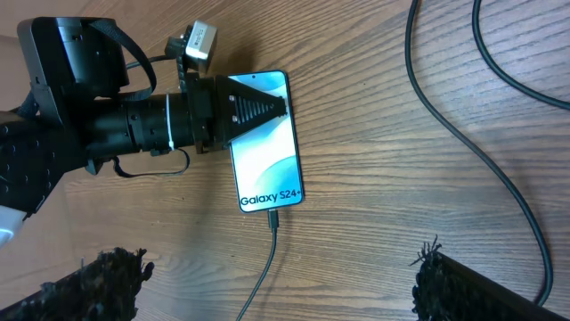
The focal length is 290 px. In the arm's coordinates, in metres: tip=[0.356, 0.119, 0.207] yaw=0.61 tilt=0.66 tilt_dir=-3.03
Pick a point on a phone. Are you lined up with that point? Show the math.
Phone: at (265, 161)
Where the gripper would land, going straight down: (413, 171)
Error right in the image: about -0.160 m
Error up in the image: about -0.002 m
Image right, in the arm's axes = (cos(yaw), sin(yaw)) = (cos(0.61), sin(0.61)) = (0.820, 0.573)
Image up, in the arm's axes = (-sin(yaw), cos(yaw)) = (-0.573, 0.820)
Move = error right * image right + error up * image up = -0.160 * (0.820, 0.573) + (-0.002) * (-0.573, 0.820) = (-0.130, -0.093) m
Goal = tip + move = (0.356, 0.119) + (-0.130, -0.093) = (0.226, 0.026) m
Distance to move = sqrt((-0.130)^2 + (-0.093)^2) = 0.160 m
Lined up (within 0.02 m)? 0.160 >= 0.02, so no
